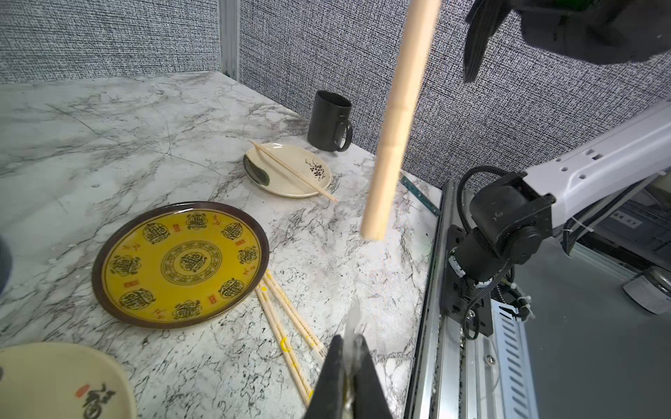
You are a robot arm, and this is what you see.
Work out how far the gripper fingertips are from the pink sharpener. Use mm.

Pink sharpener not visible

which way to nudge the arm for the black mug near [328, 121], left or right

Left

